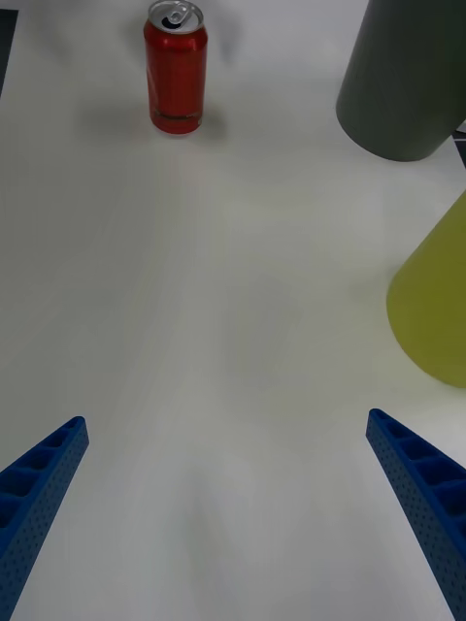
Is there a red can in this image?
Yes.
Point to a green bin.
column 432, row 300
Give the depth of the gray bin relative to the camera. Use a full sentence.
From the lens, the gray bin is about 42.8 cm away.
